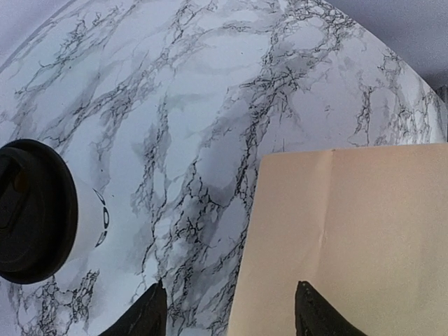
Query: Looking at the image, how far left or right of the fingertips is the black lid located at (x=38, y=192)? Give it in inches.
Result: 3.9 in to the left
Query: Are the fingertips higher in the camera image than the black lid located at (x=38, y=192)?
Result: no
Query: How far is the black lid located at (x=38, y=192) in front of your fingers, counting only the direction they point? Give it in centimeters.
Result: around 2.0 cm
